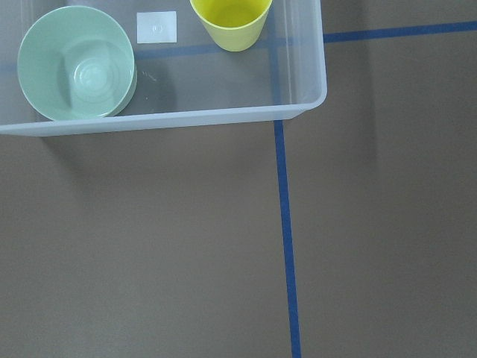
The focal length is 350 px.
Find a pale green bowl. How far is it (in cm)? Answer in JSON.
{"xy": [74, 64], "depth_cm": 38.6}
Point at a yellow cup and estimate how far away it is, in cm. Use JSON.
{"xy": [230, 22], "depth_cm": 38.4}
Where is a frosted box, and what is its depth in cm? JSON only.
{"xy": [299, 111], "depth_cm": 30.4}
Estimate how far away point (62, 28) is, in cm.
36.1
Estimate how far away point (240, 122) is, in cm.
38.0
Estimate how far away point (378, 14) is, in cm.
37.9
